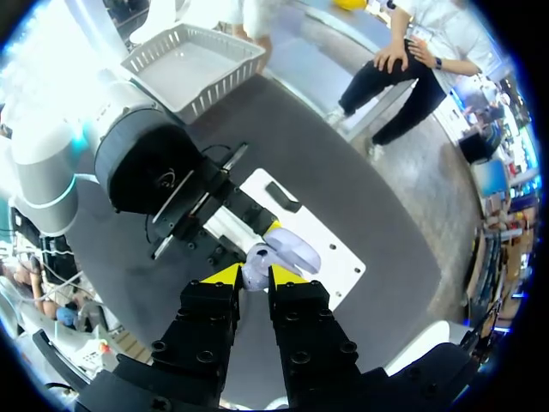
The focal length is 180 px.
Along the camera's viewing axis, the point at <205, 81> is 35 cm out.
In terms of distance to the camera, between the point at <271, 335> and the point at <318, 81> the larger belongs to the point at <318, 81>.
The point at <301, 288> appears at a camera distance of 8 cm.
Between the point at <395, 232> and the point at <112, 223>, the one closer to the camera is the point at <112, 223>.
Measured in 3D, the distance from the point at <271, 335> to the point at <205, 81> is 57 cm.
The range from the camera to the point at <352, 322> is 30 cm.
